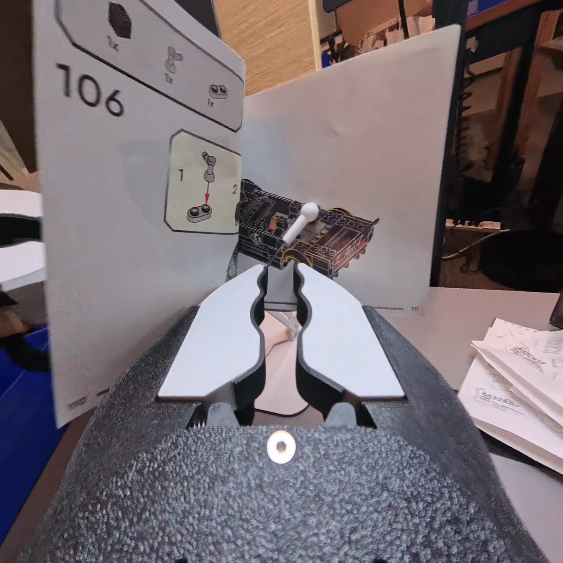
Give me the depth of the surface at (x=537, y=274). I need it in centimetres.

100.3cm

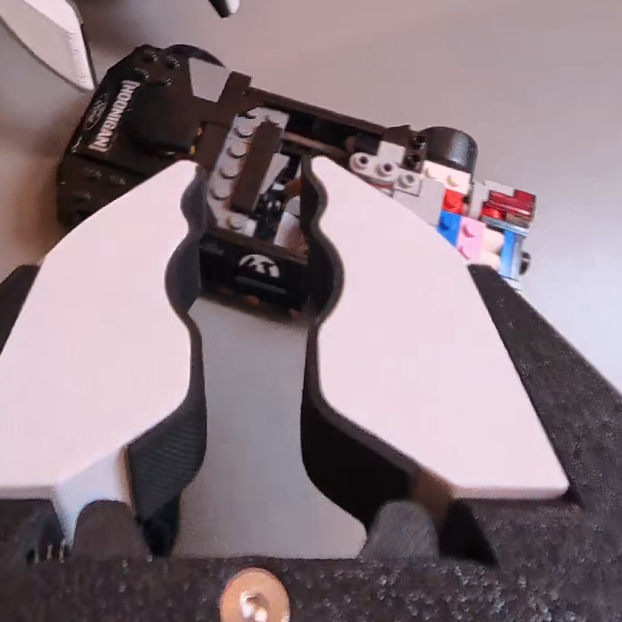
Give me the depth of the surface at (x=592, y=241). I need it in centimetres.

22.3cm

